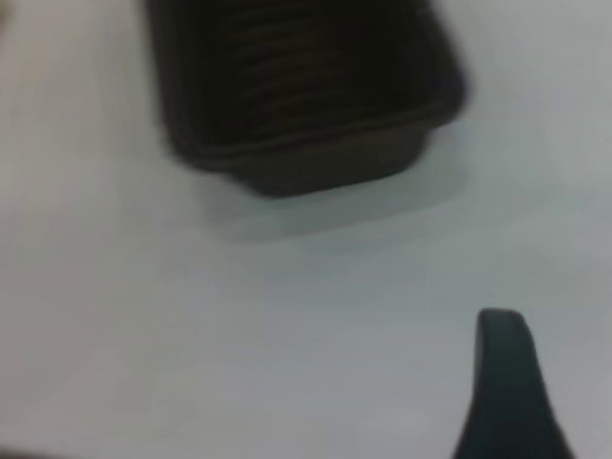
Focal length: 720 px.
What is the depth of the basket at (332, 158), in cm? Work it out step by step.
True size ~ 18.4 cm
Edges: (152, 55), (434, 9)
Apparent size = sqrt((434 - 152)**2 + (55 - 9)**2) = 286 px
Distance = focal length * true size / apparent size = 720 * 18.4 / 286 = 46.3 cm
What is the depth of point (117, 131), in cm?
56.2
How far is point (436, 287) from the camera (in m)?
0.488
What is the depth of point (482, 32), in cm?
62.3
